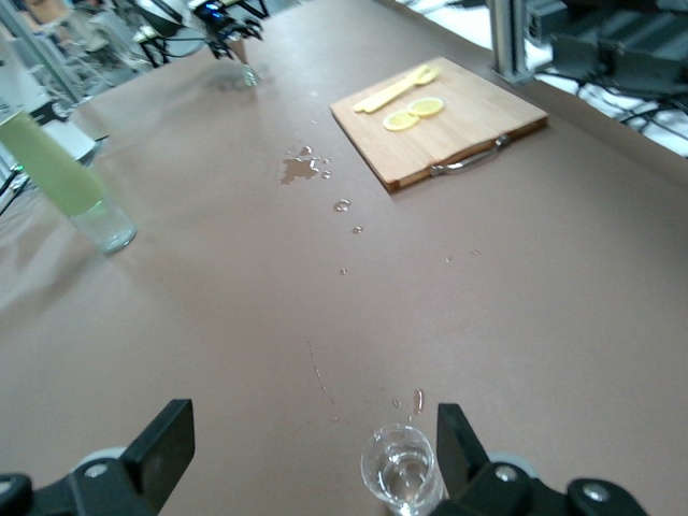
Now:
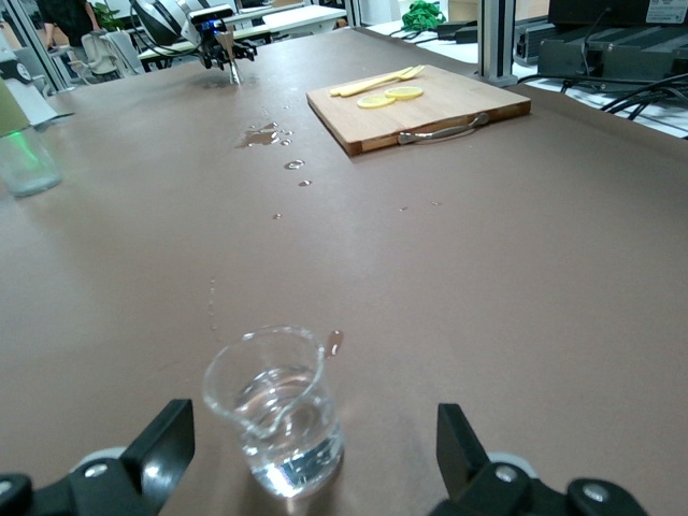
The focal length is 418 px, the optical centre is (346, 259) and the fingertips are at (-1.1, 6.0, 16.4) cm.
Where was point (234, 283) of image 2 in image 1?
[328, 345]
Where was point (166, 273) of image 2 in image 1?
[268, 337]
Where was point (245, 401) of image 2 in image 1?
[380, 471]
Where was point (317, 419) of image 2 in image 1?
[427, 475]
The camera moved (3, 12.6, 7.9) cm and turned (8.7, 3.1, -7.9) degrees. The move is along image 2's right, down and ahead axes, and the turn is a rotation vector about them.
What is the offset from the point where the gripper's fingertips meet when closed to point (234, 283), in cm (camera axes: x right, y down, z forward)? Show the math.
Match in image 1: (328, 345)
Lens distortion: small
Corrected for the turn = (328, 345) rotated by (-8.7, -3.1, 7.9) degrees = (287, 409)
Disparity in y = 409 − 283 = 126 px
Pixels from centre = 409 − 259 = 150 px
Depth = (focal length × move down − pixels from centre × move ahead) ÷ disparity = (418 × 12.6 − 150 × 7.9) ÷ 126 = (5266.8 − 1185) ÷ 126 = 4081.8 ÷ 126 = 32.4 cm
Right of the camera = (x − centre x) × depth ÷ focal length = (234 − 346) × 32.4 ÷ 418 = -8.7 cm
Down from the camera = (y − centre y) × depth ÷ focal length = (283 − 259) × 32.4 ÷ 418 = 1.9 cm
From the fingertips = (right, down, depth) − fingertips = (-8.7, 1.9, 32.4) − (-1.1, 6.0, 16.4) = (-7.6, -4.1, 16.0) cm
Between the fingers? no
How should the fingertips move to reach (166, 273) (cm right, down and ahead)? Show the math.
Match in image 1: (268, 337)
Lens distortion: small
Corrected for the turn = (268, 337) rotated by (-8.7, -3.1, 7.9) degrees = (226, 392)
Disparity in y = 392 − 273 = 119 px
Pixels from centre = 392 − 259 = 133 px
Depth = (focal length × move down − pixels from centre × move ahead) ÷ disparity = (418 × 12.6 − 133 × 7.9) ÷ 119 = (5266.8 − 1050.7) ÷ 119 = 4216.1 ÷ 119 = 35.4 cm
Right of the camera ≈ -15.5 cm
Down from the camera ≈ 1.2 cm
From the fingertips = (right, down, depth) − fingertips = (-15.5, 1.2, 35.4) − (-1.1, 6.0, 16.4) = (-14.4, -4.8, 19.0) cm
Between the fingers? no
